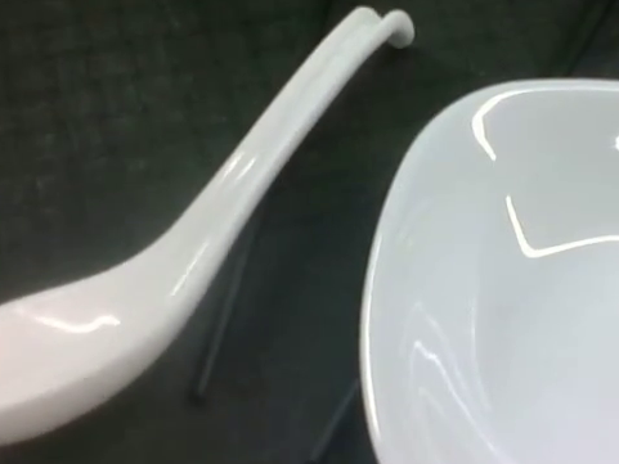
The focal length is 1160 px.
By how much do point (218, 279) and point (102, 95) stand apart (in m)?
0.064

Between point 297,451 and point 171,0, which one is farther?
point 171,0

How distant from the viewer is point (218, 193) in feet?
0.947

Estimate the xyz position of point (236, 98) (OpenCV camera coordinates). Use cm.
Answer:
(-2.0, -3.6, 31.9)

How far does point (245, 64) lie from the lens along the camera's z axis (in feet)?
1.066

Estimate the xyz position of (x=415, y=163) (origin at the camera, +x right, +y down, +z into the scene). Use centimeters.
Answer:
(2.4, -1.6, 26.6)

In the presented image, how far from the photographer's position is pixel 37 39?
33.0 cm

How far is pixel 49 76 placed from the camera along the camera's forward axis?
32.3 centimetres

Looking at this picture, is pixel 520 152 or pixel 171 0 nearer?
pixel 520 152

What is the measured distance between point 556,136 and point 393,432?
88 mm

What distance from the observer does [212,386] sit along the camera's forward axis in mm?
282

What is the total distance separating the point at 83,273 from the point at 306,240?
5.5 cm

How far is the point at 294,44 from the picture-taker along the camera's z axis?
329 mm

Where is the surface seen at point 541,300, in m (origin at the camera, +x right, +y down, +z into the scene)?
(0.057, 0.017, 0.283)

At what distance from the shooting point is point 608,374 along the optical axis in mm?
275

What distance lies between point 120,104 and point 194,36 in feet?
0.098

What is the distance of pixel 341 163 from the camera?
311 millimetres

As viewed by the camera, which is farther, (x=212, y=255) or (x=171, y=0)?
(x=171, y=0)

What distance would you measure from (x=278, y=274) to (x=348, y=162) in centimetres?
3.8

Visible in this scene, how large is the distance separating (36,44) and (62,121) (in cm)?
2.7

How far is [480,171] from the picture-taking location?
27.6 cm
